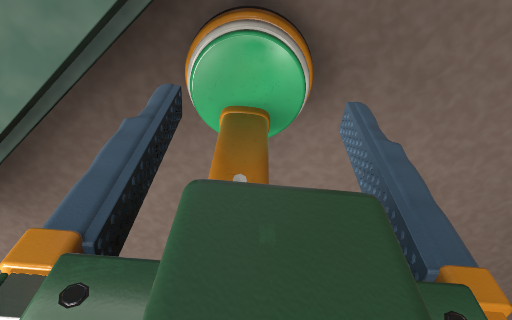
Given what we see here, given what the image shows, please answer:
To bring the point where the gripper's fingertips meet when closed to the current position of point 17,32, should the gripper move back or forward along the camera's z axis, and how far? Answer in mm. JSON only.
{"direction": "forward", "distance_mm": 195}

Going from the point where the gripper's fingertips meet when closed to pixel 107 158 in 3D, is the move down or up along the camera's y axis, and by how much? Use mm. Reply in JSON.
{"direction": "down", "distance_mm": 26}

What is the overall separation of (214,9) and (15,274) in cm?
110.5

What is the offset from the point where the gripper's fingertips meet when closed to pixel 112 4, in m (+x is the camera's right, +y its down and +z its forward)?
(-0.153, -0.136, 0.177)

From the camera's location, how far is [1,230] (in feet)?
5.436

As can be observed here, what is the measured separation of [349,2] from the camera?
3.374 ft

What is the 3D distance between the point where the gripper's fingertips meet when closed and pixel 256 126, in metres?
0.773

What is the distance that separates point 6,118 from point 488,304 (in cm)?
51.8

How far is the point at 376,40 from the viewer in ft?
3.582

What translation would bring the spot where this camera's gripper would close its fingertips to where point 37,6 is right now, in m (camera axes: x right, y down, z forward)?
(-0.233, -0.135, 0.179)

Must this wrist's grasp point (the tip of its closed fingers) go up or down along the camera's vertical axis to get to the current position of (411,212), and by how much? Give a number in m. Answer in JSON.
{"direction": "down", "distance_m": 0.042}

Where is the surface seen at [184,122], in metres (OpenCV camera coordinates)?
(-0.278, -0.146, 1.283)

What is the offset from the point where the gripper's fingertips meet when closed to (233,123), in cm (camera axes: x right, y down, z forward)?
(-6.8, -7.8, 77.1)

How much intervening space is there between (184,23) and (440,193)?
126.6 cm

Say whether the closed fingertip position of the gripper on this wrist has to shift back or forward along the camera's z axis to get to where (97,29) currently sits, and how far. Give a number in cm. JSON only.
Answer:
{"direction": "forward", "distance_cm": 21.8}

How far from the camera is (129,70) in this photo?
3.834 ft

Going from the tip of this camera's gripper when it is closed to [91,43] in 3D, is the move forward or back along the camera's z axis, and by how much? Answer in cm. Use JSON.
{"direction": "forward", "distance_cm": 25.4}

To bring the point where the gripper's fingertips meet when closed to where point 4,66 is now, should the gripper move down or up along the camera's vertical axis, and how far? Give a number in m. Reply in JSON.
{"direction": "up", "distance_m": 0.083}

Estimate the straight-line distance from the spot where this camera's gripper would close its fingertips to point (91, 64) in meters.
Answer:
0.365

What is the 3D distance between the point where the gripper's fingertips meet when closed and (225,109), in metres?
0.856
